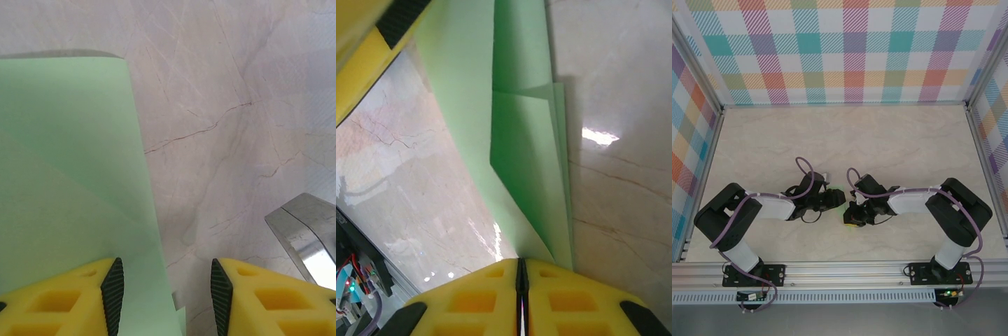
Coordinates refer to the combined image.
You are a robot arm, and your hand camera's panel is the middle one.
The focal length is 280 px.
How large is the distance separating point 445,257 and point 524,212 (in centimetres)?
9.1

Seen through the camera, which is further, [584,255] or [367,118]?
[367,118]

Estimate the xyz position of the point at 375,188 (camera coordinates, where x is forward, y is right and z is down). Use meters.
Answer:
(0.191, -0.087, 0.014)

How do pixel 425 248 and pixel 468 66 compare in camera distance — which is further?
pixel 425 248

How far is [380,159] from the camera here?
6.18 inches

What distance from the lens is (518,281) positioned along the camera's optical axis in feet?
0.245

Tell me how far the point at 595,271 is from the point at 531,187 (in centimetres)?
2.9

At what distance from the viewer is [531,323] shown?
0.055 m

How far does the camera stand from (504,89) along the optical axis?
6.6 cm

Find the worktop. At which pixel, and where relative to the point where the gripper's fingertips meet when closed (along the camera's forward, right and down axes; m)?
[647,154], offset (-0.043, 0.020, -0.038)

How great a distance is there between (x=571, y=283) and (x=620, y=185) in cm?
3.0

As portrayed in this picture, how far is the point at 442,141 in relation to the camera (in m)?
0.100

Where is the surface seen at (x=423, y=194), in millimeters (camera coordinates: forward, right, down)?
(135, -39, 13)

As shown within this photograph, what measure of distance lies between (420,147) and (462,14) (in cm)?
6.2

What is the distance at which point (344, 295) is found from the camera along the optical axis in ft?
1.164

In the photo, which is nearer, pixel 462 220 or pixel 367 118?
pixel 462 220

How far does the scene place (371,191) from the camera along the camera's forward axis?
0.660 ft

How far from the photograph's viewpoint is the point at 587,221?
68mm
